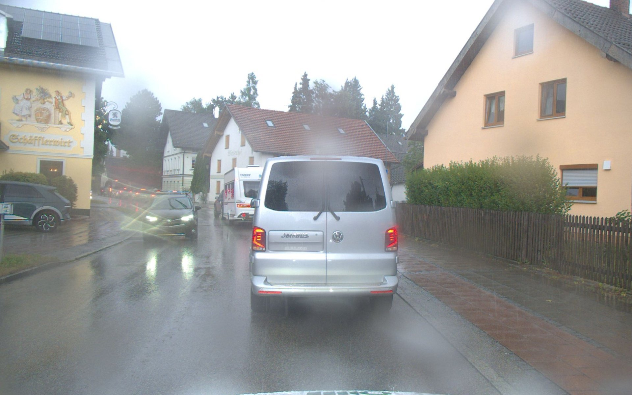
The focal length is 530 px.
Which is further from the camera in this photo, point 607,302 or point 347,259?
point 607,302

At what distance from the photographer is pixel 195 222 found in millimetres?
17871

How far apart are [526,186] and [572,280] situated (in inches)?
100.0

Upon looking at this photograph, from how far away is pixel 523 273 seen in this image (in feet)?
35.1

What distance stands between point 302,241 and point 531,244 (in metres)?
6.41

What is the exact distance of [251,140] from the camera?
46961mm

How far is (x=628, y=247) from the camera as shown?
7882 mm

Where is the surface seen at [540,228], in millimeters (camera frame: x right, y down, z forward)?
(4353, 656, 10553)

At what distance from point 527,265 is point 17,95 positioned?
933 inches

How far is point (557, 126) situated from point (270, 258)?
13945 millimetres

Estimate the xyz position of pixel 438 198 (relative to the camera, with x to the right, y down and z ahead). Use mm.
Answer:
(3530, 125, 15927)

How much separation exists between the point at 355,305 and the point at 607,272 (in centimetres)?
459

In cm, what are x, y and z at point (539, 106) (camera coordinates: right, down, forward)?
(733, -280, 1783)

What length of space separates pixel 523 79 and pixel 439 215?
21.2 ft

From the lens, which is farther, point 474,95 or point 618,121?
point 474,95

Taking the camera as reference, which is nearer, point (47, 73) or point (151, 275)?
point (151, 275)

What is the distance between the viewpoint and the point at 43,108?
82.6 feet

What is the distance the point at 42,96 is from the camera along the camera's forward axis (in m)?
25.1

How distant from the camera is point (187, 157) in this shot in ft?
229

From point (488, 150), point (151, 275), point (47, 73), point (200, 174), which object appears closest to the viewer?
point (151, 275)

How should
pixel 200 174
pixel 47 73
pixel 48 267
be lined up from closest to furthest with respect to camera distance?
1. pixel 48 267
2. pixel 47 73
3. pixel 200 174

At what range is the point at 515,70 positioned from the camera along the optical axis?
18.8 meters

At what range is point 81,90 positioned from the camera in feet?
84.9
